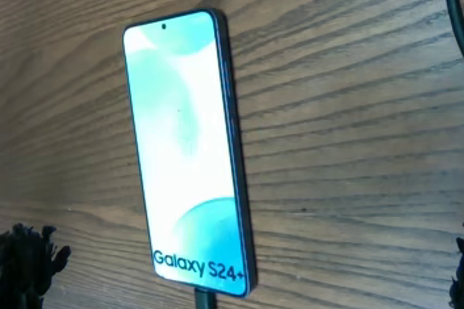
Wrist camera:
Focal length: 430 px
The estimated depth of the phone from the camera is 23.8 centimeters.
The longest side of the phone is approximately 15.6 centimeters.
